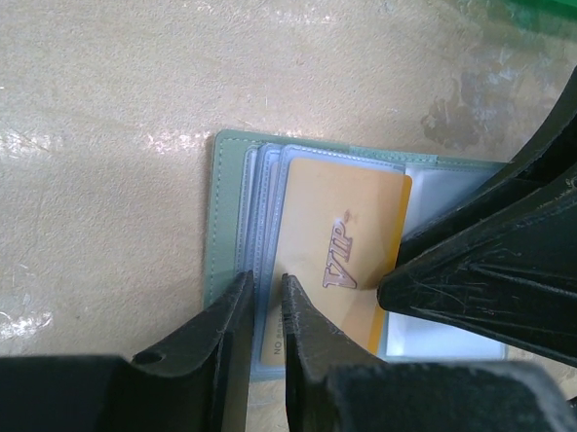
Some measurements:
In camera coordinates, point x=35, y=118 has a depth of 5 inches.
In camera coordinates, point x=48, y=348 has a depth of 5 inches.
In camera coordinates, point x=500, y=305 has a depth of 5 inches.
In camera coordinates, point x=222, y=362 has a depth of 3 inches.
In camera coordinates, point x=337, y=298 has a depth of 6 inches.
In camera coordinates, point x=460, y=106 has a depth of 8 inches.
